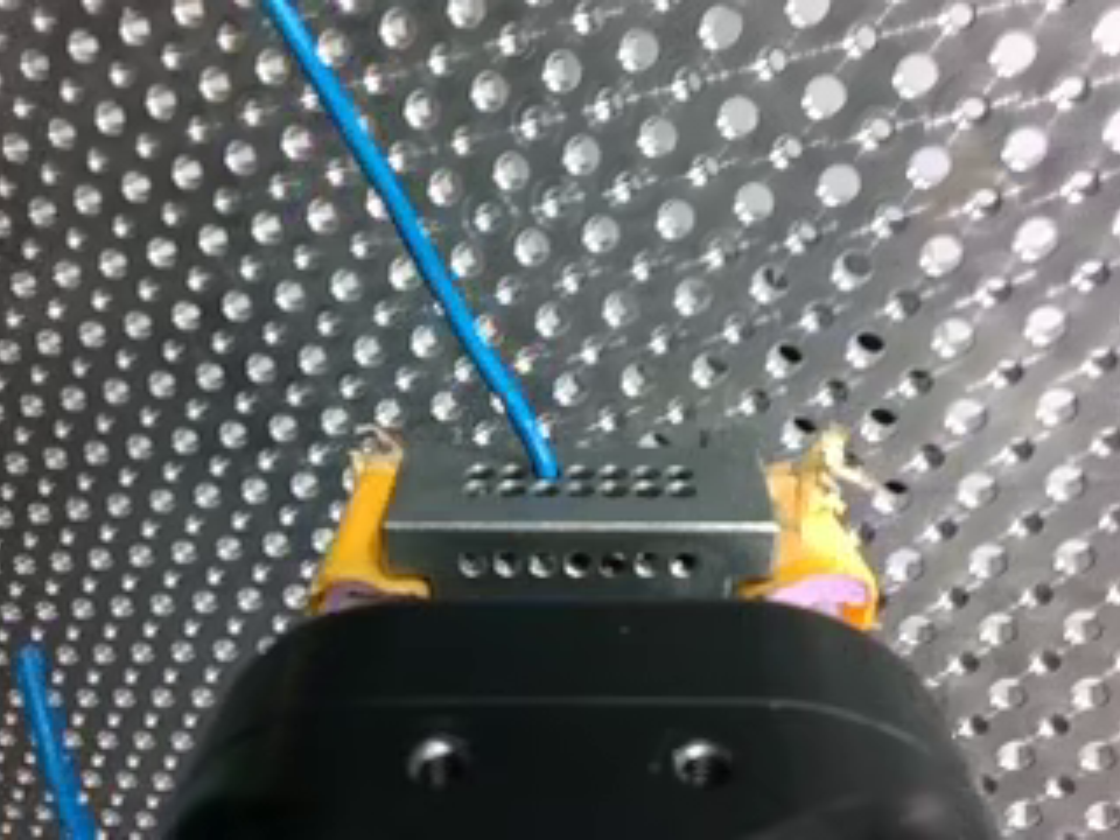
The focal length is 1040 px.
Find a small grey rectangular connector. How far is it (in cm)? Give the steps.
Pixel: (652, 523)
Endpoints: (386, 518), (775, 518)
Size in the image = 775 - 386 = 389 px
Actual size ≈ 4.3 cm
Depth = focal length · actual size / size in the image = 1040 · 4.3 / 389 = 11.5 cm
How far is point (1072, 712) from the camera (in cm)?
27.4
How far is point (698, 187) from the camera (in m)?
0.26
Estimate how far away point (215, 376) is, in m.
0.34
